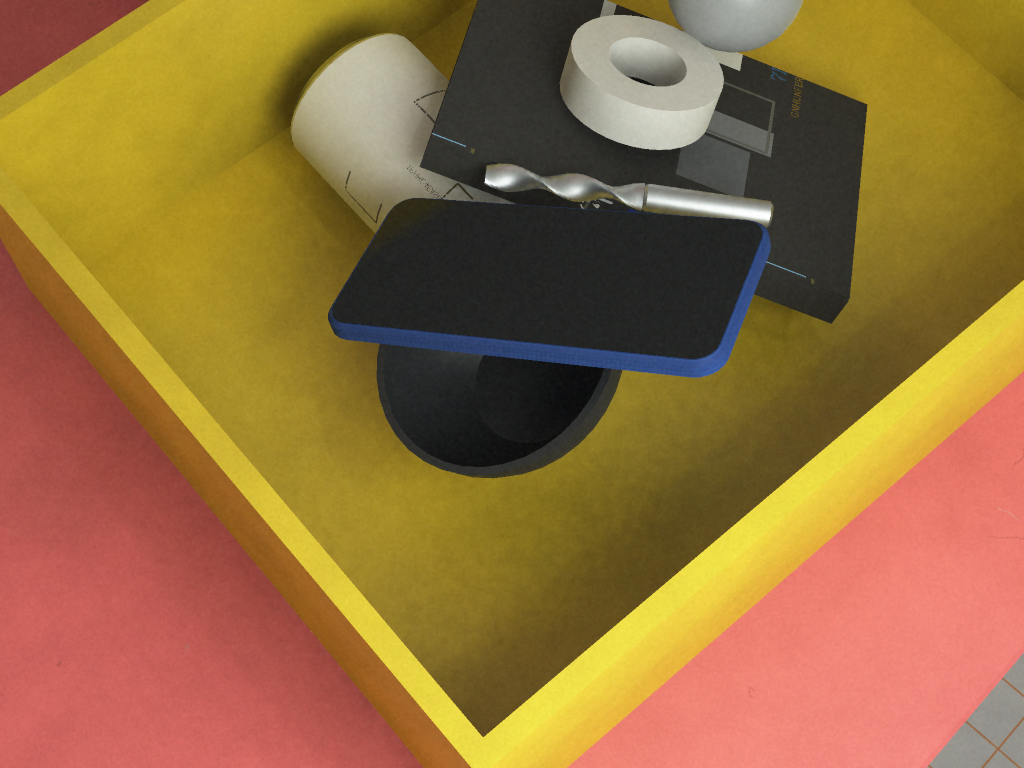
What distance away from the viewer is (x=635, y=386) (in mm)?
682

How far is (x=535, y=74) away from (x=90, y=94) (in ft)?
0.570

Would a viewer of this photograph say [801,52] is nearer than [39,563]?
No

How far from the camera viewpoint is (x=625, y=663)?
0.532 m

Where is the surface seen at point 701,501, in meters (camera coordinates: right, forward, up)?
(0.076, 0.661, -0.047)

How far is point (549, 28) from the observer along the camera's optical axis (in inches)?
26.89

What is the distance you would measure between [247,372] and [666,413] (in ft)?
0.569

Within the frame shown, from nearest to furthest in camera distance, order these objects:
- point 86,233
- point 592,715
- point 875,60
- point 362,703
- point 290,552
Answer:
point 290,552, point 592,715, point 362,703, point 86,233, point 875,60

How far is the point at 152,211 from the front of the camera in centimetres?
70.7

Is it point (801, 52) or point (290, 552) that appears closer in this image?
point (290, 552)

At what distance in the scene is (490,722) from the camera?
624 millimetres

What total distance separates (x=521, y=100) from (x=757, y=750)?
26.7 cm

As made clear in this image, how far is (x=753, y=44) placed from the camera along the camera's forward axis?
2.178 feet

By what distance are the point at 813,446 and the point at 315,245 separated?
0.226m

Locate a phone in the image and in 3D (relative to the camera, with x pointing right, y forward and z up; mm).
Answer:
(556, 285), at (15, 569, 34)

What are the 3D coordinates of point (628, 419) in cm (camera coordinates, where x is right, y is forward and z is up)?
(4.8, 67.6, -1.5)

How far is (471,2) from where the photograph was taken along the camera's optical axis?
2.496 ft

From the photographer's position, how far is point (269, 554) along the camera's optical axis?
588mm
